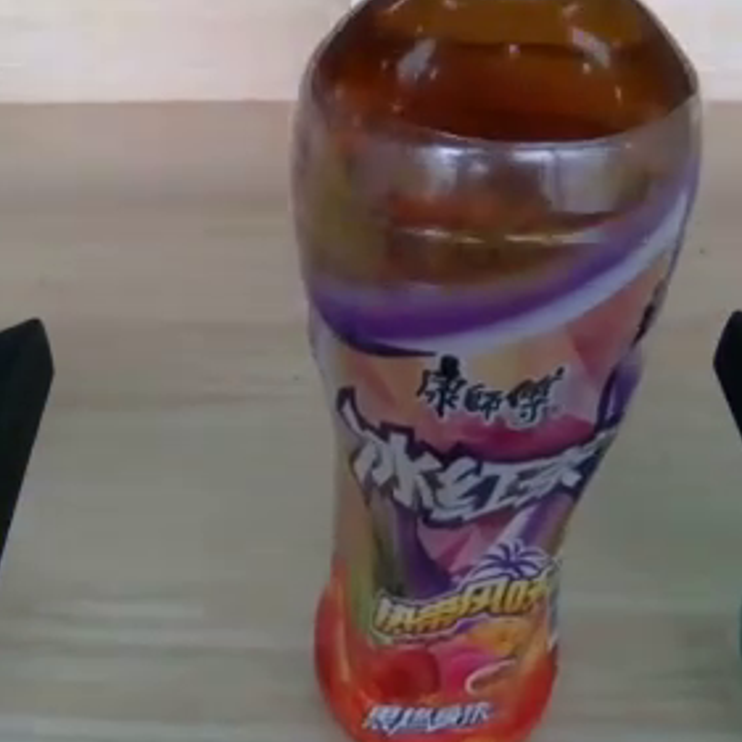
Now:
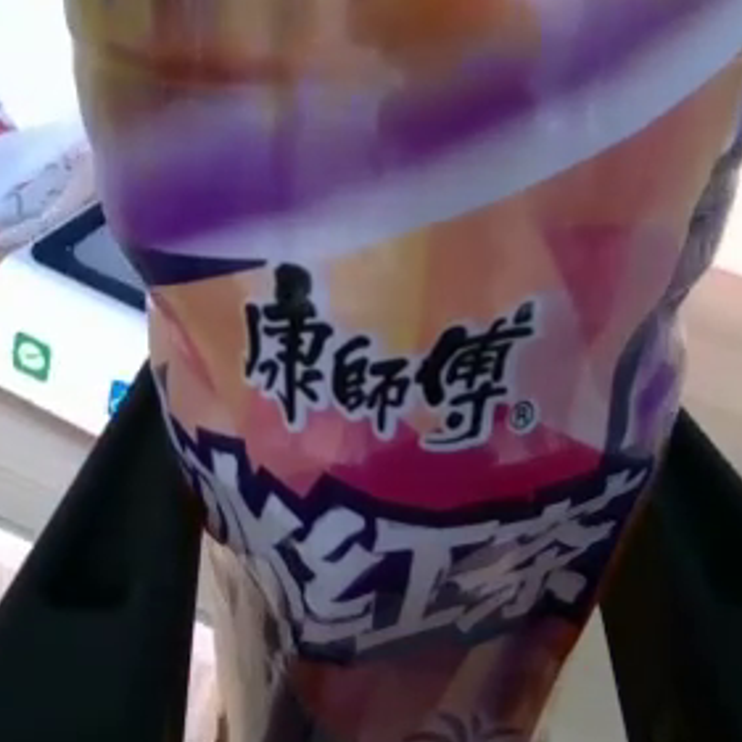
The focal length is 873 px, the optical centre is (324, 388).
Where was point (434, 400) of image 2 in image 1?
moved
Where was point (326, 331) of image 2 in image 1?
moved
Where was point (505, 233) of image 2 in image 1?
moved
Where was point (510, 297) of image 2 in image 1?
moved
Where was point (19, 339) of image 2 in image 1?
out of view
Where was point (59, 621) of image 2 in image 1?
on the gripper
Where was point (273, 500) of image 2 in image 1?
on the gripper
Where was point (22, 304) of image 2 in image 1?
out of view
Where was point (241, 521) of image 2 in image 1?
on the gripper
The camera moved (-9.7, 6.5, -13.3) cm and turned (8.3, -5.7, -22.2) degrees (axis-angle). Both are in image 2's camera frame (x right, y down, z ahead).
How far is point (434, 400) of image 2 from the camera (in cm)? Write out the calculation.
Match in image 1: it moved, so can't triangulate
Depth ≈ 7.1 cm
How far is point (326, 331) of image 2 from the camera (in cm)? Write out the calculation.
Match in image 1: it moved, so can't triangulate
Depth ≈ 6.8 cm
